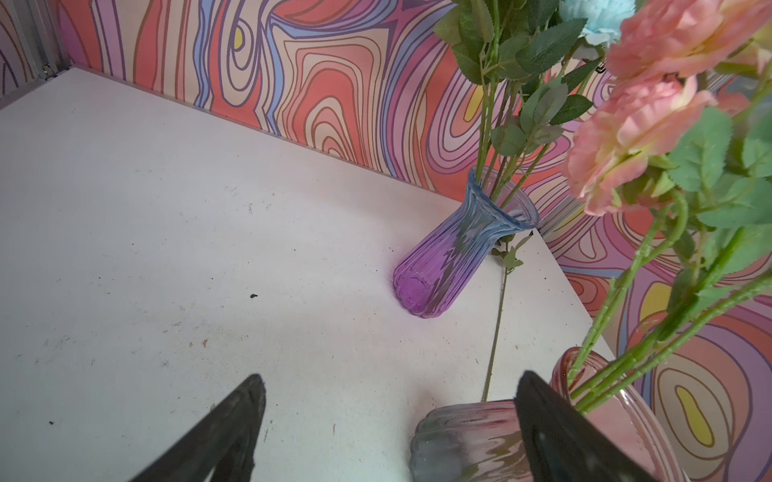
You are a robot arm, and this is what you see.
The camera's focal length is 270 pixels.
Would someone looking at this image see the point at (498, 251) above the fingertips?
Yes.

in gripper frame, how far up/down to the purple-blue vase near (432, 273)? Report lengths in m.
Move the gripper 0.130 meters down.

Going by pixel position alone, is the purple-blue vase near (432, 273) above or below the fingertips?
The purple-blue vase near (432, 273) appears above the fingertips in the camera image.

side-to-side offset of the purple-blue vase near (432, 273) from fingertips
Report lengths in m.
That's 0.067 meters right.

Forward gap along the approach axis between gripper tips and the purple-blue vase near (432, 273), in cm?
About 26.2 centimeters along the axis.

